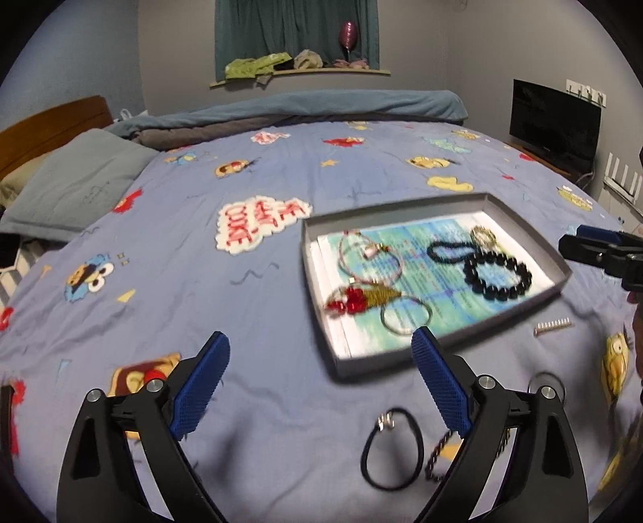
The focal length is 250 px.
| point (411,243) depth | 0.289 m |
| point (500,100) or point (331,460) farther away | Point (500,100) |
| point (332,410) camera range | 0.156 m |
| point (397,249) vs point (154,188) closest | Point (397,249) |
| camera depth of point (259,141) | 0.745 m |
